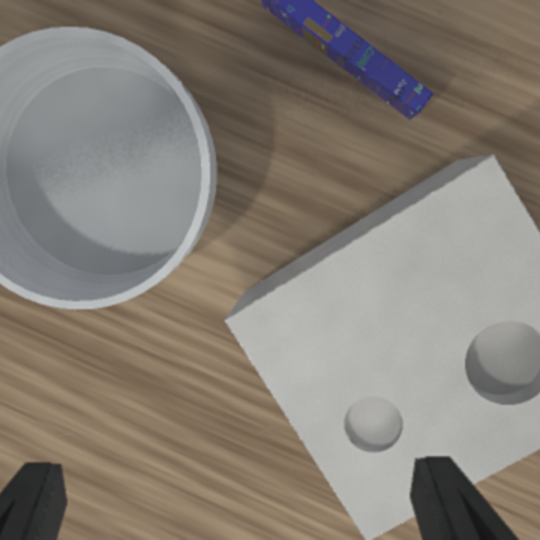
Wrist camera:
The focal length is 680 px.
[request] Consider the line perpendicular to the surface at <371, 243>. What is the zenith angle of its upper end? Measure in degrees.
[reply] 1°
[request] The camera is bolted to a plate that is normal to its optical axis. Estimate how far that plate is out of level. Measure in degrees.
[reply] 9°
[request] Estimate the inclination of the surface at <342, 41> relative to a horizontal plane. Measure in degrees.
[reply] 1°
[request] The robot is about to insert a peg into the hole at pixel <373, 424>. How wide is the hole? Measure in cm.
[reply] 2.3 cm
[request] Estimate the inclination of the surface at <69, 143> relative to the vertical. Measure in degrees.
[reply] 90°
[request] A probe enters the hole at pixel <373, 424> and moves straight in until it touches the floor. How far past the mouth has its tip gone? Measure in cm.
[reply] 0.5 cm
